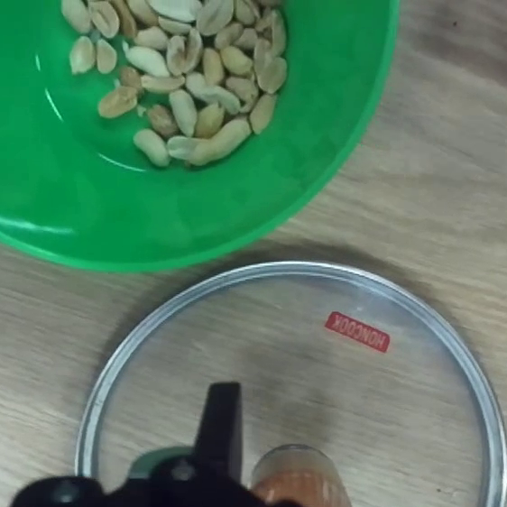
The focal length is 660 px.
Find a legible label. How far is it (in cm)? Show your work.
Position in the image: (345, 326)
Opposite edges: (328, 318), (389, 344)
Span in pixels = sqrt((389 - 328)^2 + (344 - 318)^2) = 66 px
Real span ≈ 2.7 cm
Distance from the camera = focal length * real span / span in pixels = 660 * 2.7 / 66 = 27.0 cm
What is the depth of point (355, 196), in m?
0.267
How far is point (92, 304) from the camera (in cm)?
26.5
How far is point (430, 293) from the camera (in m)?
0.273
